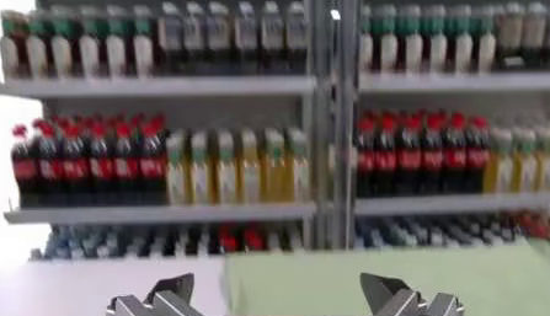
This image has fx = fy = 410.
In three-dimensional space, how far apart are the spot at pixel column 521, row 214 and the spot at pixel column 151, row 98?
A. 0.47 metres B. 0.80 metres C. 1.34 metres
C
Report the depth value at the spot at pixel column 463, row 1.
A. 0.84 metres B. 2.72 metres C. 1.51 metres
C
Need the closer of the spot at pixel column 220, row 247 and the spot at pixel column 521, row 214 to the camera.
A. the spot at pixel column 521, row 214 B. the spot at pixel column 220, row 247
B
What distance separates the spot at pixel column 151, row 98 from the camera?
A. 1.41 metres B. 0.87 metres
A
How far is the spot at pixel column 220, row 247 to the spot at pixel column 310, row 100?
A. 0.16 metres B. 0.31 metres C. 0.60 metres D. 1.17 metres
C
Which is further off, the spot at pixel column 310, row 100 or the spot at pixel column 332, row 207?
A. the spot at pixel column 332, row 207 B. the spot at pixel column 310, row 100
B
